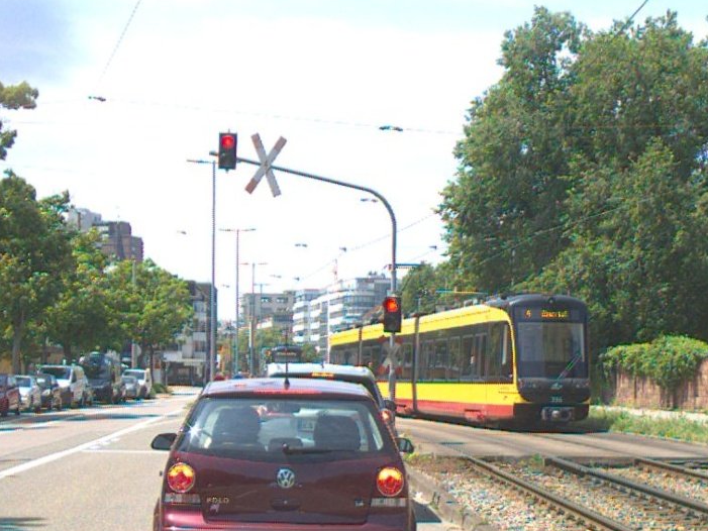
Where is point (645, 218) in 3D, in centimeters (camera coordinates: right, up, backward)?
(1285, 192, -7252)

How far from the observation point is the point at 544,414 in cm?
4245

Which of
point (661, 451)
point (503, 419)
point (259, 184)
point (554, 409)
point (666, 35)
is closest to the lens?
point (661, 451)

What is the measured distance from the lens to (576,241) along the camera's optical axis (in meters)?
73.2

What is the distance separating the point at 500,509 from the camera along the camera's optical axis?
63.1 ft

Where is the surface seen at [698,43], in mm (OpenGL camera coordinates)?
(16125, 9848, -77776)

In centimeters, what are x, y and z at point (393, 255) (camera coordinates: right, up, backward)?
(84, 20, -3533)

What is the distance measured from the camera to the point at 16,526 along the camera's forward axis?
15871 mm

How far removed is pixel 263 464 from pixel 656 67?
6727cm

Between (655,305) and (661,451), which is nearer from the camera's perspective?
(661,451)

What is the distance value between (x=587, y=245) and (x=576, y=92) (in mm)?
6942

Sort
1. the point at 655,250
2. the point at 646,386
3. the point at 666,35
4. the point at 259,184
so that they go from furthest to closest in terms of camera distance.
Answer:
the point at 666,35, the point at 655,250, the point at 646,386, the point at 259,184

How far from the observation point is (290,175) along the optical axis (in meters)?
35.2

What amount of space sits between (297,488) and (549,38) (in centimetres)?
7276

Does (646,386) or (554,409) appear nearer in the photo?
(554,409)

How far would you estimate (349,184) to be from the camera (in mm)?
35510

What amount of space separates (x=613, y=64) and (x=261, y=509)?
68288mm

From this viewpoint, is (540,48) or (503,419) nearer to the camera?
(503,419)

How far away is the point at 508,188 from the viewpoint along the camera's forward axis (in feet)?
254

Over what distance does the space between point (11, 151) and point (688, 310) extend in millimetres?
32034

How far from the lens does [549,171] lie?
3087 inches

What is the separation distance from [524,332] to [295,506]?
112ft

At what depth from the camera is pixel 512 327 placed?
139 ft
